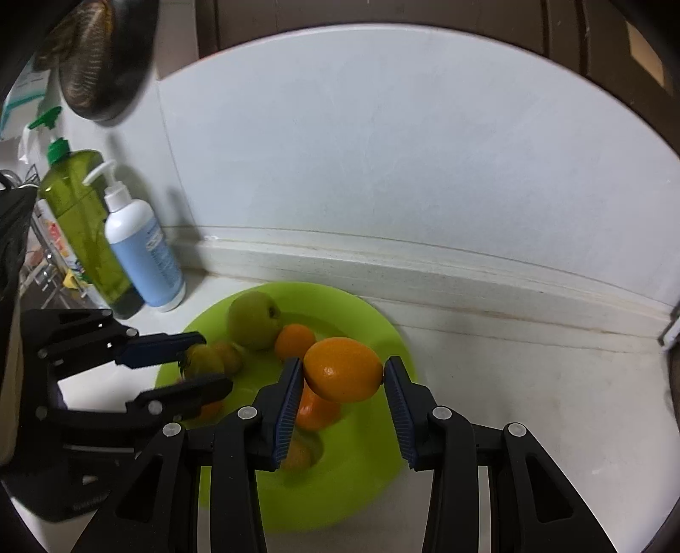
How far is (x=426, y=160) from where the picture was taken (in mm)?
173

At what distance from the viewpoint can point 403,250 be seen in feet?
0.773

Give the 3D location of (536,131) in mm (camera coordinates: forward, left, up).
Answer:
(126, -143, 119)

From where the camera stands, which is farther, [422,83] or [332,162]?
[332,162]

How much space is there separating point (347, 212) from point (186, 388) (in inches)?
7.33

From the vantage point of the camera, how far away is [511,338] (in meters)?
0.223

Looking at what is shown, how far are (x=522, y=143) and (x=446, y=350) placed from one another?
0.617 ft

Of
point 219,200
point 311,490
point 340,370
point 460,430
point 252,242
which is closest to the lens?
point 460,430

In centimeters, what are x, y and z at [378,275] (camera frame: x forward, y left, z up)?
(24.8, -3.3, 1.6)

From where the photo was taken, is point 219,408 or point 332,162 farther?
point 332,162

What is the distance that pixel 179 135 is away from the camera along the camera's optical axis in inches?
7.52

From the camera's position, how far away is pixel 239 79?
148 millimetres

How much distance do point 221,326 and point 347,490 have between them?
0.590 ft

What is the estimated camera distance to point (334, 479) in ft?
0.460

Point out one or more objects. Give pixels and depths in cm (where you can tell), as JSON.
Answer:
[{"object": "green soap bottle", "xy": [86, 238]}, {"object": "green apple", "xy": [252, 319], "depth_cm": 19.7}, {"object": "blue-and-white pump bottle", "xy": [142, 251], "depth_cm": 20.3}, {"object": "lime-green plate", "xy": [382, 335], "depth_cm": 21.3}, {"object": "raised ledge", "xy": [425, 264], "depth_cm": 23.3}, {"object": "orange lemon-shaped fruit", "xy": [343, 369], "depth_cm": 11.1}]

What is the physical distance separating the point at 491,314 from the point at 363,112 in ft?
0.742

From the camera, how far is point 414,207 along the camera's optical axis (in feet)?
0.673

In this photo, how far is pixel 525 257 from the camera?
0.204 m
